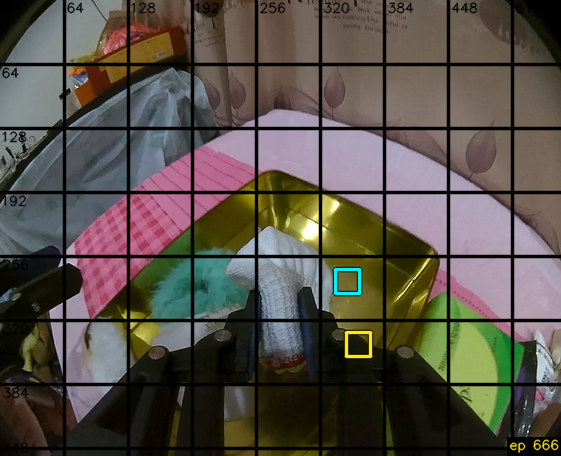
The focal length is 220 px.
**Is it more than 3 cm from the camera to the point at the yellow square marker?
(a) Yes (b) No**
(a) Yes

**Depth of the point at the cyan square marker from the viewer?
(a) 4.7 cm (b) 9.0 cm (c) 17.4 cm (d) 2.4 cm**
(c) 17.4 cm

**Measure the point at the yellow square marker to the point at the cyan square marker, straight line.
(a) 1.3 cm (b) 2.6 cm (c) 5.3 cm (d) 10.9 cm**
(d) 10.9 cm

